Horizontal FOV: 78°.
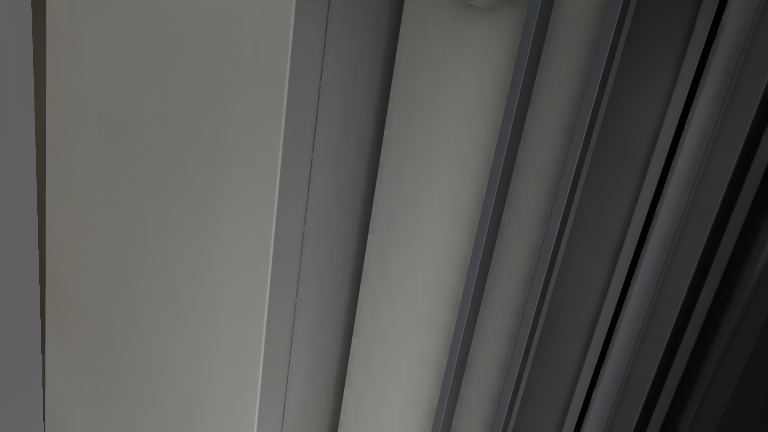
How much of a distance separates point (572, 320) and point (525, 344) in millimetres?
21

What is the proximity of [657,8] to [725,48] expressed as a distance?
0.116ft

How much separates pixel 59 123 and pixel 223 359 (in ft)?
0.49

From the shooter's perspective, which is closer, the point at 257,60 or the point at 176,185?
the point at 257,60

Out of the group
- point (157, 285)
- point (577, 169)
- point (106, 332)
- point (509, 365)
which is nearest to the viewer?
point (577, 169)

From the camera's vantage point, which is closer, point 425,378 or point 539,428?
point 539,428

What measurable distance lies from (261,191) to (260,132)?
21 mm

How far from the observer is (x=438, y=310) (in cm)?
21.2

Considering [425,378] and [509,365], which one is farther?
[425,378]

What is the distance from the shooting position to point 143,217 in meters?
0.22

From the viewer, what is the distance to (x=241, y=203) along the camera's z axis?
0.596 ft

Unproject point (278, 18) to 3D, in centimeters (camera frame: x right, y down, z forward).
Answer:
(-3.5, -6.5, 15.6)

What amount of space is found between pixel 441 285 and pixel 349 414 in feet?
0.32

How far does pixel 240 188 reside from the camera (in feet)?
0.59

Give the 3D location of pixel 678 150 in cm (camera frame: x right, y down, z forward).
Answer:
(8.1, -1.8, 13.1)

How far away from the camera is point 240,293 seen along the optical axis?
0.628 feet

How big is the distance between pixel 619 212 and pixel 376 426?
6.29 inches

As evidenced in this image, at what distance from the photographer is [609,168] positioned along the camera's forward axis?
16.4cm

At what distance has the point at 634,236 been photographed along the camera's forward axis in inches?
5.93

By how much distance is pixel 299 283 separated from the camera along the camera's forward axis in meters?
0.20

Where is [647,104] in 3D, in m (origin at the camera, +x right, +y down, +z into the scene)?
(0.086, -0.036, 0.154)

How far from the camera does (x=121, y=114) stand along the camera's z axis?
21.2cm

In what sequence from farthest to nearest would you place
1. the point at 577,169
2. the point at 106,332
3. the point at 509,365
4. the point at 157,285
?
1. the point at 106,332
2. the point at 157,285
3. the point at 509,365
4. the point at 577,169
